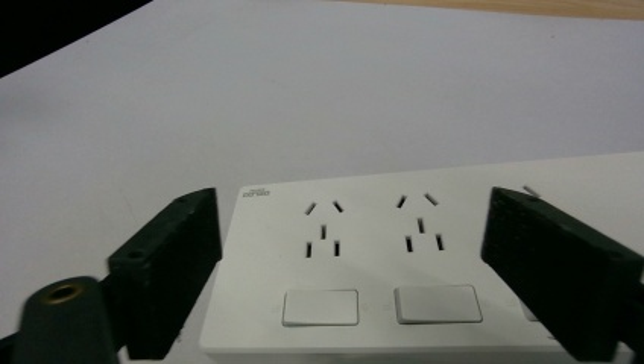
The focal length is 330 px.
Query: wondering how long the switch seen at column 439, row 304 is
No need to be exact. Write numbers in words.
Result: Three centimetres
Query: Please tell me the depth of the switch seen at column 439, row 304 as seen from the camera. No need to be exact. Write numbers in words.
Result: Twelve centimetres
